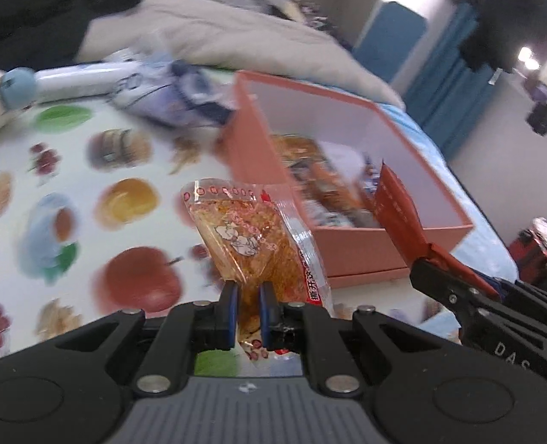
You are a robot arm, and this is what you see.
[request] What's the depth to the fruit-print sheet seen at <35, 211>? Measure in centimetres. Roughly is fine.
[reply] The depth is 31 centimetres.
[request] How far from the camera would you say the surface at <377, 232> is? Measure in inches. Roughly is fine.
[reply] I'd say 13 inches.
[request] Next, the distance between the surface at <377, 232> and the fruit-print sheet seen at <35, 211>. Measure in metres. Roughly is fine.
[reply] approx 0.40 metres
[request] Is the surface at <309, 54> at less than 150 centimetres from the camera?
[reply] yes
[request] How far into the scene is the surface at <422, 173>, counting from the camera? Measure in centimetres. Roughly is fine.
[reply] 52 centimetres.
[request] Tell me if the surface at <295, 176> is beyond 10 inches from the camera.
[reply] yes
